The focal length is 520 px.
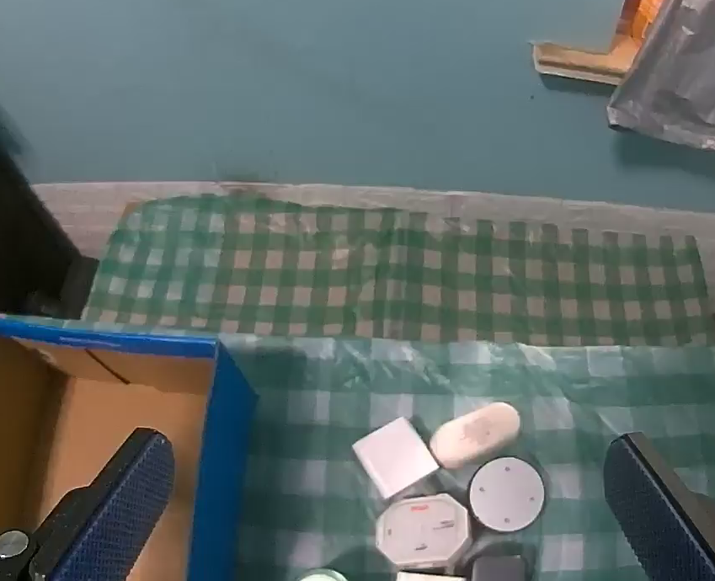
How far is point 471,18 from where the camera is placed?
1.934 ft

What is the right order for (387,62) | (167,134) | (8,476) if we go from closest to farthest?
1. (8,476)
2. (387,62)
3. (167,134)

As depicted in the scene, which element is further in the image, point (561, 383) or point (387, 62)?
point (387, 62)

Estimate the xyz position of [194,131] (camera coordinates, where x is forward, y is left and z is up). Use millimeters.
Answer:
(832, 280, 270)

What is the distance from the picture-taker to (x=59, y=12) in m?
0.61

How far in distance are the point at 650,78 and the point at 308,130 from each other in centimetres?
51.8

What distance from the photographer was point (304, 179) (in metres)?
0.91

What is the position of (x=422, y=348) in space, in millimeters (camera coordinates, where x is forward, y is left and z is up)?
(444, -56, -50)

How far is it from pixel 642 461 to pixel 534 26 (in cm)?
64.2

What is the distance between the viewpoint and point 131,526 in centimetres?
9.2

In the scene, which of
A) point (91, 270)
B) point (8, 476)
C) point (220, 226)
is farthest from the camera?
point (91, 270)

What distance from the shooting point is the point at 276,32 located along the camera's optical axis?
646 millimetres

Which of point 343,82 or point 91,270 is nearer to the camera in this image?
point 343,82

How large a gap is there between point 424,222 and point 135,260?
0.55 metres

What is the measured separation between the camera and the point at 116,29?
645mm

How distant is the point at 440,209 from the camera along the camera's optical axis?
0.91 meters

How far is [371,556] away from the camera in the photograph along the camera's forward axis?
0.36 metres

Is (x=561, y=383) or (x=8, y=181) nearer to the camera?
(x=561, y=383)

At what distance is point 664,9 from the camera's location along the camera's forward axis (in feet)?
1.50

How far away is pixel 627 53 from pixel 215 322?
30.48 inches

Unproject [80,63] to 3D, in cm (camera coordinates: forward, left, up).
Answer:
(70.2, 45.5, 36.6)

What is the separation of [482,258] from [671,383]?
49.1 cm

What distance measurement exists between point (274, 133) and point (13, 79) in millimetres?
509
